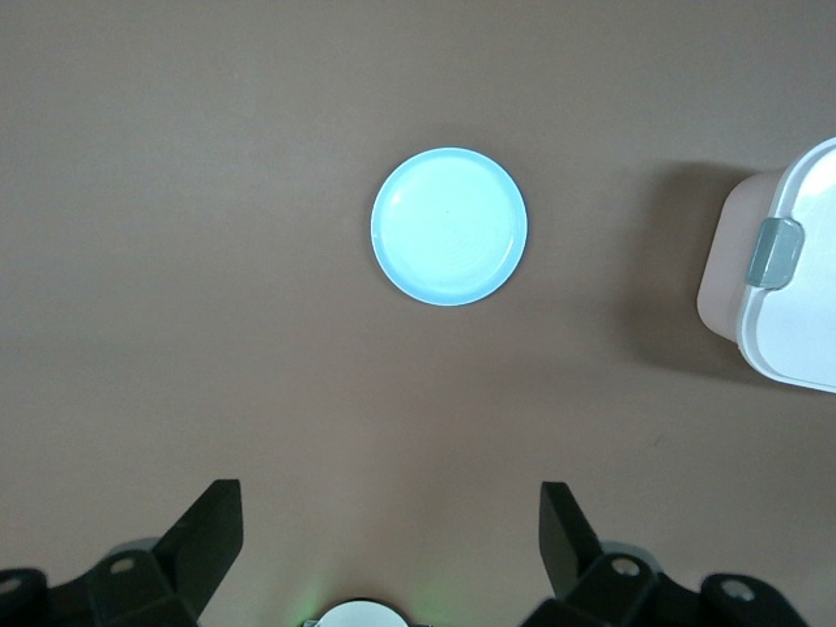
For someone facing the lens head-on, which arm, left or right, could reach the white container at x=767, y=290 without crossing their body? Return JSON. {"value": "left"}
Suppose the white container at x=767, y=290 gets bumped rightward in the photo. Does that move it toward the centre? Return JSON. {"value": "no"}
